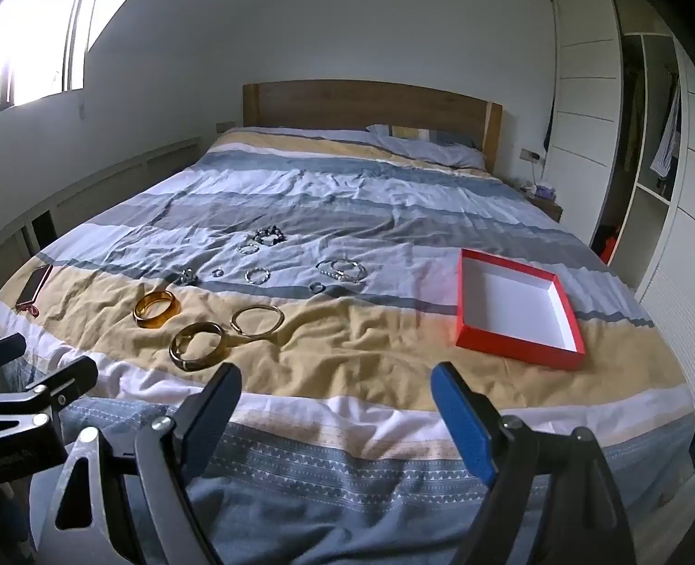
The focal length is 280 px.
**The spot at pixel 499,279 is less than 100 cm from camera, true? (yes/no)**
Yes.

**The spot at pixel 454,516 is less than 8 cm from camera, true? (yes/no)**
No.

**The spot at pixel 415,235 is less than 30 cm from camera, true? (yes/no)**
No.

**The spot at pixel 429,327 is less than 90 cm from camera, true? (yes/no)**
Yes.

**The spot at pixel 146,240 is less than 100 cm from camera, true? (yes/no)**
Yes.

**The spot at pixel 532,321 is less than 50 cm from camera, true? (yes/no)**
Yes.

